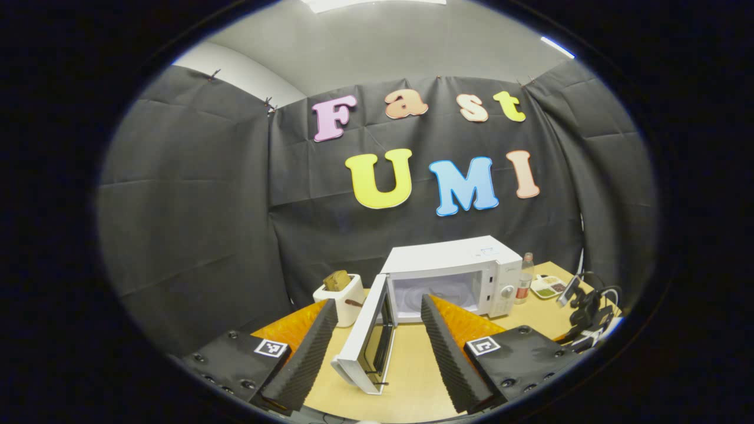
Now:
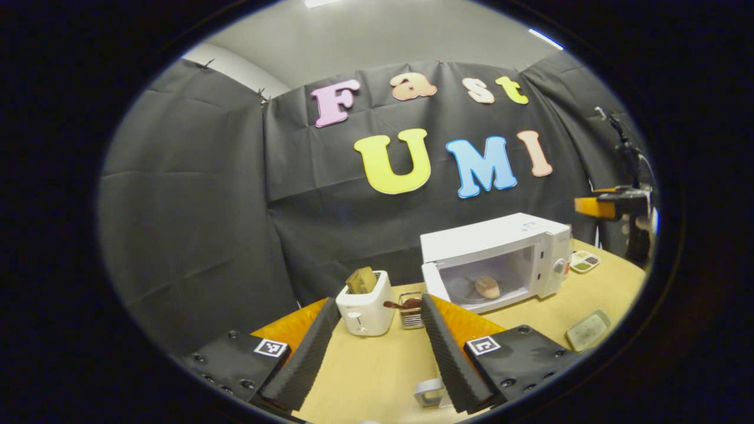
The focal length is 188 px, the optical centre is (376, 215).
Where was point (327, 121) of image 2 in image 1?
[324, 137]
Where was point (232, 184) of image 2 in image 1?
[239, 191]
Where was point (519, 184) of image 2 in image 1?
[500, 205]
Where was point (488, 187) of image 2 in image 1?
[467, 207]
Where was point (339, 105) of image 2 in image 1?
[336, 121]
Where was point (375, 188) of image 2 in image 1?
[361, 202]
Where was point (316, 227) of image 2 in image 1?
[308, 232]
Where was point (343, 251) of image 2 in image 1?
[329, 254]
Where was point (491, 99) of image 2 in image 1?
[484, 117]
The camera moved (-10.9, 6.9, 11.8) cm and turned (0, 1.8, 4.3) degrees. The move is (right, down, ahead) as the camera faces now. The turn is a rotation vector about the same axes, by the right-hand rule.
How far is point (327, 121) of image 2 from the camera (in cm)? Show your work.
Same point in image 1: (324, 137)
Lens distortion: too large to triangulate
Estimated depth ≈ 86.8 cm
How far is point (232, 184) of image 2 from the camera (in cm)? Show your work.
Same point in image 1: (239, 191)
Lens distortion: too large to triangulate
Estimated depth ≈ 63.2 cm
